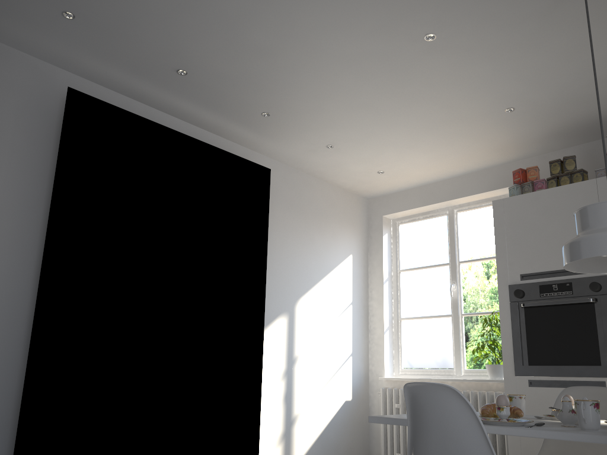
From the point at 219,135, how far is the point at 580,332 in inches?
111

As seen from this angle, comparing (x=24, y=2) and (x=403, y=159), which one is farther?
(x=403, y=159)

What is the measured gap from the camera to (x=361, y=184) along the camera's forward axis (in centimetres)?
489

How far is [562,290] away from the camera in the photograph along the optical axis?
11.0 ft

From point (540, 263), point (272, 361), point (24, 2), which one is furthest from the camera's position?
point (272, 361)

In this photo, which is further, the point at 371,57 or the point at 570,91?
the point at 570,91

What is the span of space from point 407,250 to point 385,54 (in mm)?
2481

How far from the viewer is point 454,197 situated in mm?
4623

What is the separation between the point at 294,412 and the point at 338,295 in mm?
1131

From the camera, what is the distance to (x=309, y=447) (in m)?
4.18

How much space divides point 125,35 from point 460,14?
5.74 feet

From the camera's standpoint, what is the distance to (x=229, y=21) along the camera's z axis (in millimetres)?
2694

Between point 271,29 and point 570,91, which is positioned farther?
point 570,91

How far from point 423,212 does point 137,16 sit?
10.4 ft

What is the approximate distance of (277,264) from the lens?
4227 millimetres

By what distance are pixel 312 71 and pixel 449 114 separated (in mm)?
1057

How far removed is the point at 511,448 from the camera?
3402mm

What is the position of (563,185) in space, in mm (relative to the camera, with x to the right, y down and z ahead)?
(1762, -427, 3561)

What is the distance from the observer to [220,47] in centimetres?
291

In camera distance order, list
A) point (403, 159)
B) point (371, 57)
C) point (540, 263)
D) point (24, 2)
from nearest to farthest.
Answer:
point (24, 2) < point (371, 57) < point (540, 263) < point (403, 159)

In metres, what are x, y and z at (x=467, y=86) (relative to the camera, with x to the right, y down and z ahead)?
(1.01, -1.00, 3.23)

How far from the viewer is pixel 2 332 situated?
8.87 ft

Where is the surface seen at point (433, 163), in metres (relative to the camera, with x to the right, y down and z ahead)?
(1.08, -0.71, 4.38)
